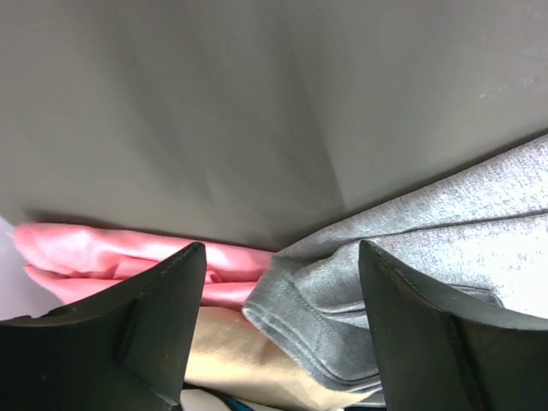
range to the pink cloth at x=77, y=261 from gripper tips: 138mm
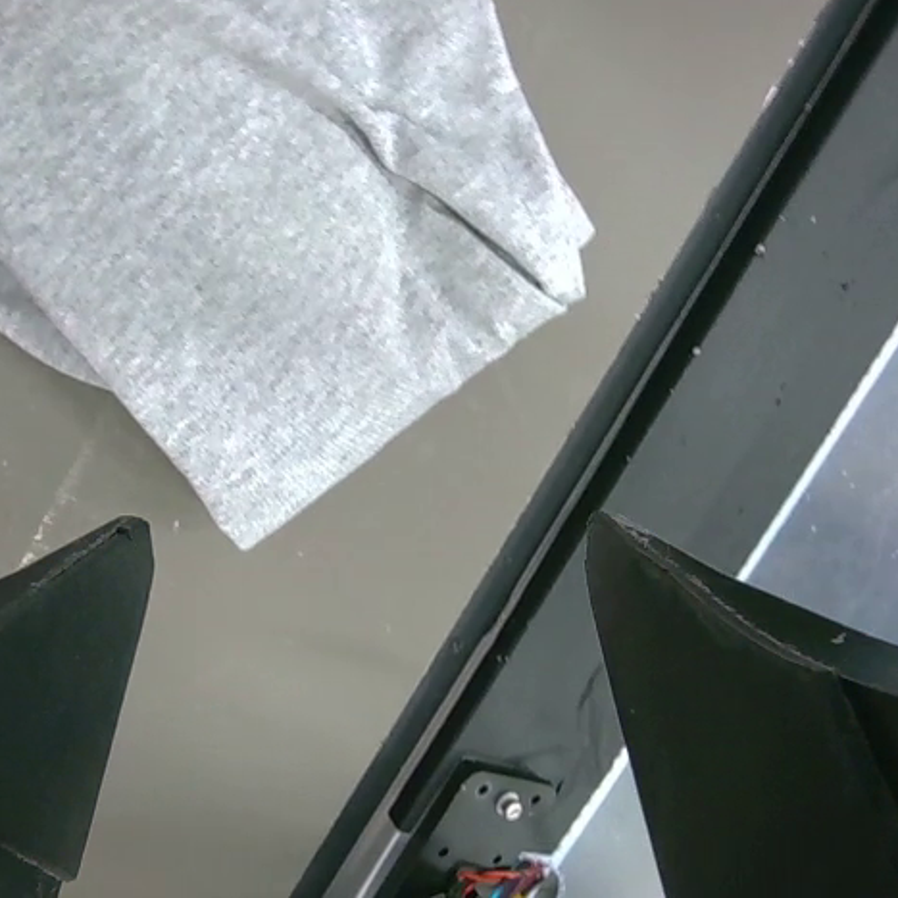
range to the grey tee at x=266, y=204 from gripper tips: 103mm
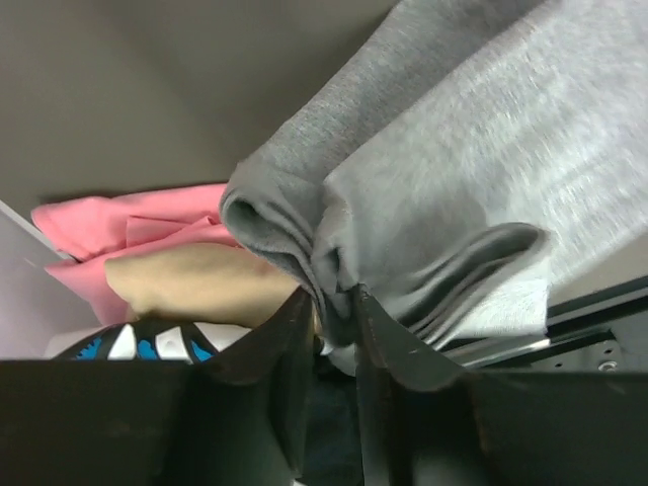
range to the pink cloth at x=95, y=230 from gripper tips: 198mm
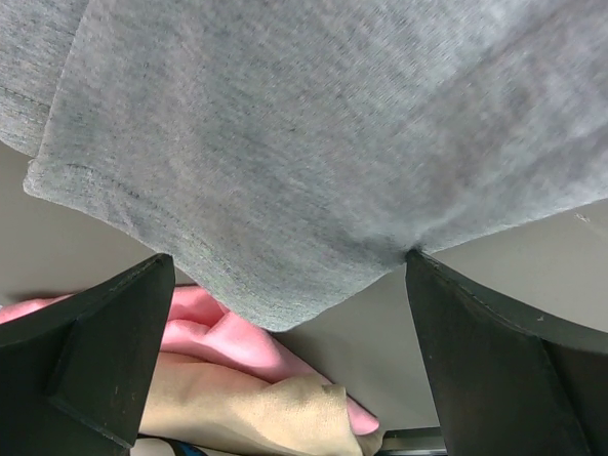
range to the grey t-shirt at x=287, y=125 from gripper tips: 57mm
